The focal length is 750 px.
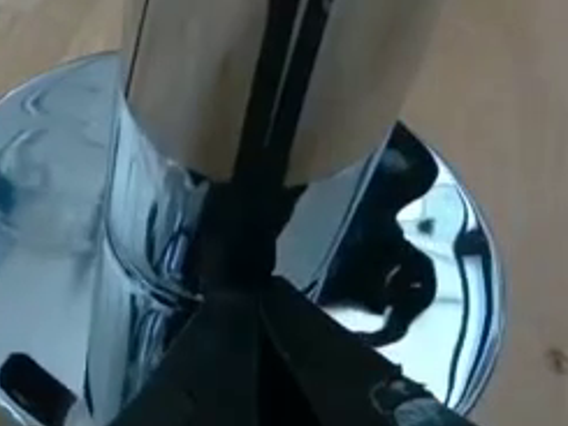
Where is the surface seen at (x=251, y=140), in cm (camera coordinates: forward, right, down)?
(9.0, -0.4, -0.9)

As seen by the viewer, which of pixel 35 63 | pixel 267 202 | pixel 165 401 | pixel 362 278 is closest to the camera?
pixel 165 401

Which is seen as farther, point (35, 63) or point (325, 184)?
point (35, 63)

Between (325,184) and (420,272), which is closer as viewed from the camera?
(325,184)

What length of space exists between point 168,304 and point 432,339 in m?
0.049

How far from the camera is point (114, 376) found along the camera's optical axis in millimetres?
110

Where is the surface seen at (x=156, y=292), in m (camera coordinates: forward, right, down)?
(0.109, -0.019, 0.012)

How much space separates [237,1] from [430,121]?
4.79 inches

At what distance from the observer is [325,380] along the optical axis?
7.6 cm

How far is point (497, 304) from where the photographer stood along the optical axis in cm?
14.5

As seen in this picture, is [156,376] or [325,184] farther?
[325,184]

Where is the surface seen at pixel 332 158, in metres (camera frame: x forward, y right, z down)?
(0.096, 0.006, -0.007)

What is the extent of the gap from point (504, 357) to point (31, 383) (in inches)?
3.43

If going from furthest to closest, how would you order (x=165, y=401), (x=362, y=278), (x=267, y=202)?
(x=362, y=278), (x=267, y=202), (x=165, y=401)

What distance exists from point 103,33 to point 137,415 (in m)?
0.142

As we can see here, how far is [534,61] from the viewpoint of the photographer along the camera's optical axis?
22.2 cm

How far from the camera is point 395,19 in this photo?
0.272 feet

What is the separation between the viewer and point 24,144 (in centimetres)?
13.8

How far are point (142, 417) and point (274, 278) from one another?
42mm

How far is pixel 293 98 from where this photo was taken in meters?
0.086

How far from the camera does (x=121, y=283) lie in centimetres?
11.3

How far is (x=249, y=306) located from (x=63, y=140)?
0.215ft

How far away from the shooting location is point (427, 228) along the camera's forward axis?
150 millimetres
